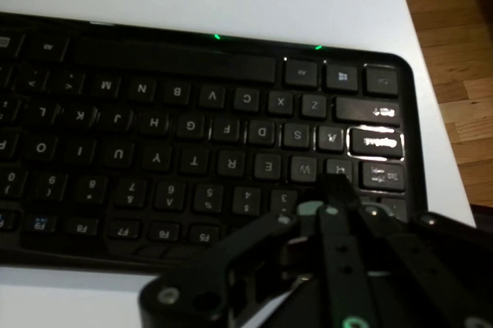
<question>To back away from the long space bar, should the gripper move toward the left or right side of the image?</question>
<answer>right</answer>
<question>Which side of centre, left or right, is the only one the long space bar is absent from?</question>
<answer>right</answer>
